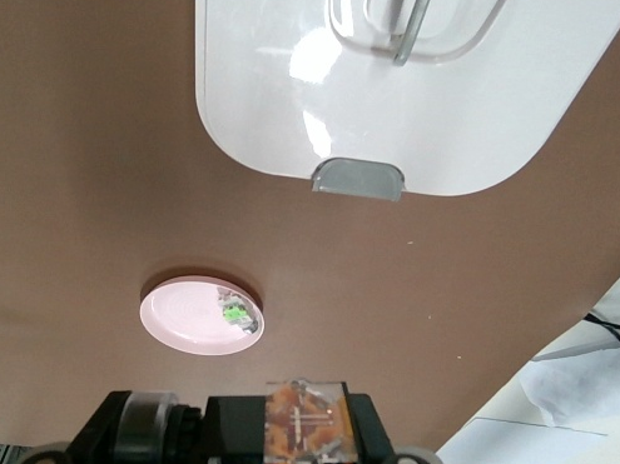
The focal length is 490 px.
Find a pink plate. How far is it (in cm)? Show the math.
Position in the image: (199, 315)
Edges: (140, 315), (262, 315)
Size in the image = 262 − 140 = 122 px
Actual size ≈ 18.0 cm
Depth = focal length × actual size / size in the image = 490 × 18.0 / 122 = 72.3 cm
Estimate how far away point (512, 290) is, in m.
0.665
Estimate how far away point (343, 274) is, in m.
0.656
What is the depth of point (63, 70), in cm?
45.8
